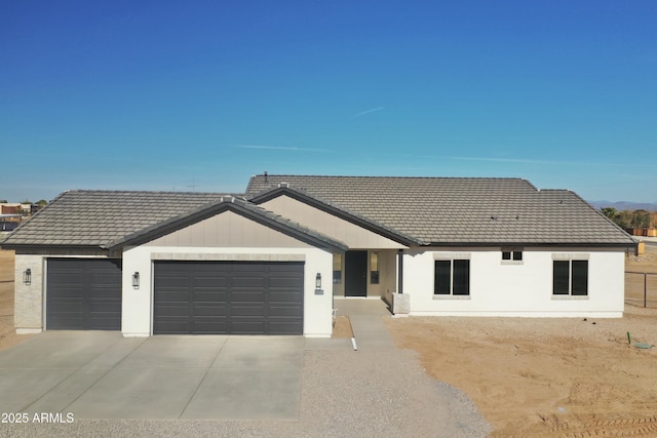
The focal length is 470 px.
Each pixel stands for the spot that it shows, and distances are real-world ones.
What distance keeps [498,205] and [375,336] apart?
911 centimetres

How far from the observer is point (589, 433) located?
8.38m

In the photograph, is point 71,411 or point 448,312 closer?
point 71,411

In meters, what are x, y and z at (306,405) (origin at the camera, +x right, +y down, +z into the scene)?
(-0.44, 3.71, 9.34)

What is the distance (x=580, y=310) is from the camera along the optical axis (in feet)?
58.7

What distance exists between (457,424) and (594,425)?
2.55 m

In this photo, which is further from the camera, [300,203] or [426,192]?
[426,192]

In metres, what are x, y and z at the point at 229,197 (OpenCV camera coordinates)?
(-3.01, -0.65, 14.28)

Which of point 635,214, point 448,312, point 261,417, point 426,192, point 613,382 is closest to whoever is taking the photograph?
point 261,417

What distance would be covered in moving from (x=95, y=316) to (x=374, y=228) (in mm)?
9779

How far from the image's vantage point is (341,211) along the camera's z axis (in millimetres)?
17594

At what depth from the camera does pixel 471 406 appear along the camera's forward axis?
9414 millimetres

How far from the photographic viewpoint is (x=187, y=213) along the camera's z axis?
1417cm

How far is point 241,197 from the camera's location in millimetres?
18016

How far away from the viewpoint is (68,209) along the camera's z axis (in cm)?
1661

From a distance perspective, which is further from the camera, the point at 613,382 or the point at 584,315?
the point at 584,315

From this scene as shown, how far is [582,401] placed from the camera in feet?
32.0

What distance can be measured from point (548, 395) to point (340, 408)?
4.58 meters

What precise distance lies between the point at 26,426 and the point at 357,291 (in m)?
14.2

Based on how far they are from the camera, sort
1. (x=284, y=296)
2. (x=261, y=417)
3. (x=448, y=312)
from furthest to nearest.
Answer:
(x=448, y=312), (x=284, y=296), (x=261, y=417)

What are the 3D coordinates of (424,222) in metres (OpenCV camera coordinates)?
(3.82, 0.12, 18.70)

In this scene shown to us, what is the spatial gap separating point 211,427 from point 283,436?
4.44 feet

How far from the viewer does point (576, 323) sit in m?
17.0
